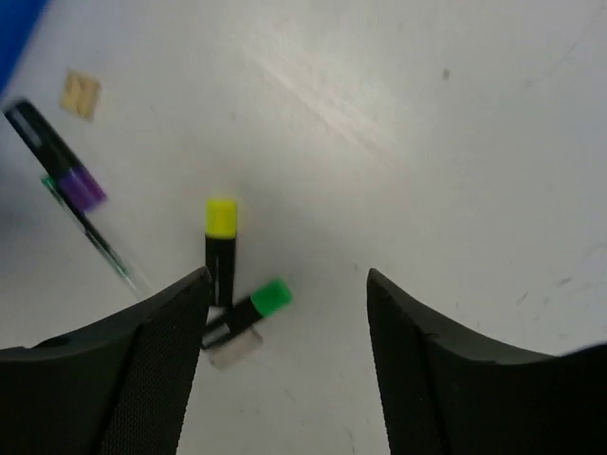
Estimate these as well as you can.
Tell me whether the green highlighter sits left of the fingers.
[A] Yes
[B] No
[A] Yes
Could you estimate how far the blue tray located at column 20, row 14 is from the fingertips of the gripper?
[A] 32.0 cm
[B] 115.1 cm
[C] 60.7 cm
[A] 32.0 cm
Checking: how far is the green highlighter from my camera right now?
[A] 69.5 cm
[B] 35.4 cm
[B] 35.4 cm
